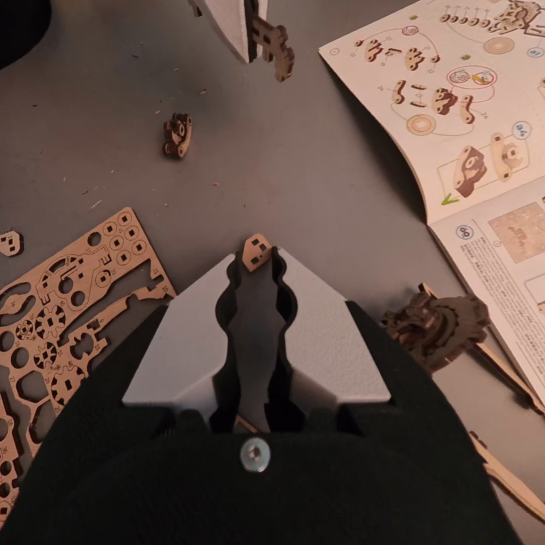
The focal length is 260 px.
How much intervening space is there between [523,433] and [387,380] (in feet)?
0.40

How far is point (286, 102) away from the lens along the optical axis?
0.18 metres

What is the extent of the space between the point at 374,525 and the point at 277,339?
109 mm

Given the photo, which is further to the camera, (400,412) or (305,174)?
(305,174)

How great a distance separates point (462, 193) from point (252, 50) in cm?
13.4

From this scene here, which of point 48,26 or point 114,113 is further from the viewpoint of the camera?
point 48,26

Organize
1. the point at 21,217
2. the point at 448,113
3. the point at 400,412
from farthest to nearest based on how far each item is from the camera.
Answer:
the point at 21,217 > the point at 448,113 > the point at 400,412

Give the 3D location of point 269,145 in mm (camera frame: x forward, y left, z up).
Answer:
(176, 3, 86)

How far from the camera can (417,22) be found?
181 mm

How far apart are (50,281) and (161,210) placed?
0.288 ft

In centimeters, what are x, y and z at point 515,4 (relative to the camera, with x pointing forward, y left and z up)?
(17.2, -15.2, 16.9)

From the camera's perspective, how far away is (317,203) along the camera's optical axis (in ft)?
0.54

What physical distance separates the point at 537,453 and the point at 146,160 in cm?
27.9

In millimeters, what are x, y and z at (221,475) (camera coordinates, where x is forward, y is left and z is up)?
(47, 9, -37)

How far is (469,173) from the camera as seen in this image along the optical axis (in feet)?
0.49

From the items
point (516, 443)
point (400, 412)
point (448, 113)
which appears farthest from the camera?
point (448, 113)

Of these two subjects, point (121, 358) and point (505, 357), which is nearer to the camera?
point (121, 358)

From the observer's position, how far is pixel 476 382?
0.451 ft

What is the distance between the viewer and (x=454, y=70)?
162 mm

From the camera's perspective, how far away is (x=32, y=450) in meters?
0.14

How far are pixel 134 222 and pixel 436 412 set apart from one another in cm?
18.0

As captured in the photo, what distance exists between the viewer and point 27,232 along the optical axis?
7.04 inches

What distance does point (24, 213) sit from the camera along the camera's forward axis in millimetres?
182
